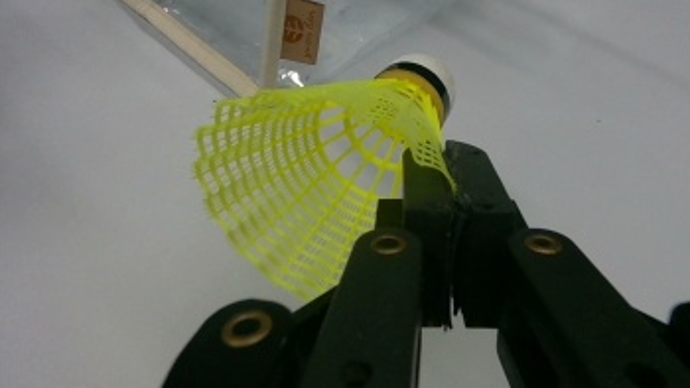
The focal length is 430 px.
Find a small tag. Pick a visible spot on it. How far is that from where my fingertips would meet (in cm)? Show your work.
Where the fingertips would meet: pixel (439, 176), depth ~ 11.2 cm
Small tag: pixel (306, 10), depth ~ 19.6 cm
Forward = object depth - fingertip depth = 19.6 - 11.2 = 8.4 cm
Right of the fingertips ~ -5.4 cm
Down from the fingertips ~ -7.1 cm
Distance = sqrt(forward**2 + right**2 + down**2) = sqrt(8.4**2 + (-5.4)**2 + (-7.1)**2) = 12.3 cm
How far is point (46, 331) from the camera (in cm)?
14.7
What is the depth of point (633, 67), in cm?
26.0
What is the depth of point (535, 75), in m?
0.250
